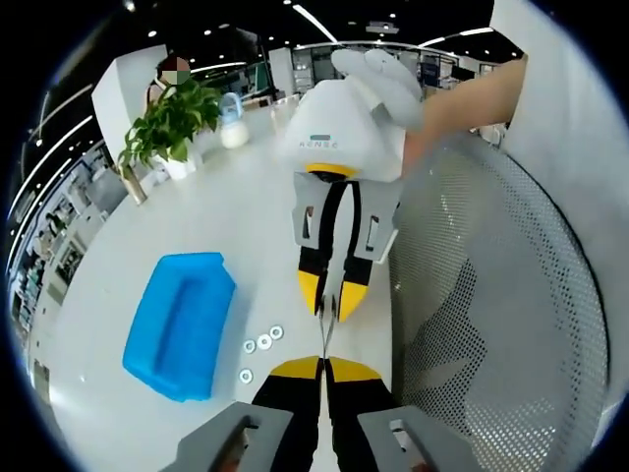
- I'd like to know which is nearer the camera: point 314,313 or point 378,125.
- Point 378,125.
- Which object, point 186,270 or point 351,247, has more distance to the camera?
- Point 186,270.
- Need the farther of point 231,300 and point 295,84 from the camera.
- Point 295,84.
